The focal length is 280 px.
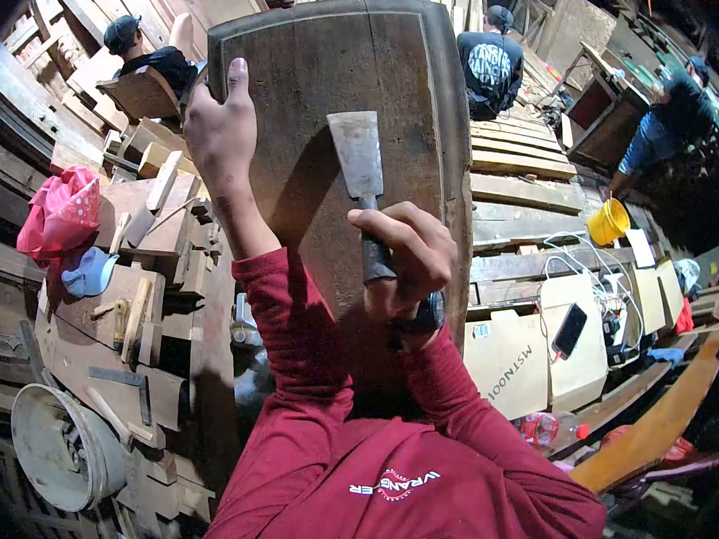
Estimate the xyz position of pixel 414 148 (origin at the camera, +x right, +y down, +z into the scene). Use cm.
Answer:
(5.6, -12.2, 25.5)

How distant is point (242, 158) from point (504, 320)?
0.626 metres

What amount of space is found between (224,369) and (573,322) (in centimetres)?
111.7

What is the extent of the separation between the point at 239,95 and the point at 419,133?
0.584 feet

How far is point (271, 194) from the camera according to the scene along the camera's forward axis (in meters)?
0.261

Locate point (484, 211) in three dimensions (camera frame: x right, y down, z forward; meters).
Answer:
(0.741, -0.340, 1.481)

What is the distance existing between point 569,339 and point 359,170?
76.7 centimetres

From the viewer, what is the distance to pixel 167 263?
0.612 m

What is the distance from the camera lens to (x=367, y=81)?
0.730 ft

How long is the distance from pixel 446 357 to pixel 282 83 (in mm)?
351

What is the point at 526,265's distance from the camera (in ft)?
2.786

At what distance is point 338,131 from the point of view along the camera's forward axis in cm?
22.2

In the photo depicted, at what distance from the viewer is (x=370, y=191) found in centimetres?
20.9

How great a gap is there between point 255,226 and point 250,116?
0.101 m

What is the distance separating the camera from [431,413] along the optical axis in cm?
32.8

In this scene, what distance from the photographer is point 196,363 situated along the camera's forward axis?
66.3 centimetres

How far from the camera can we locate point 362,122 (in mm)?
227

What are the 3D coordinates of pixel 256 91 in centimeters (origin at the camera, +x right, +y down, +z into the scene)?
(-10.0, -17.3, 21.3)
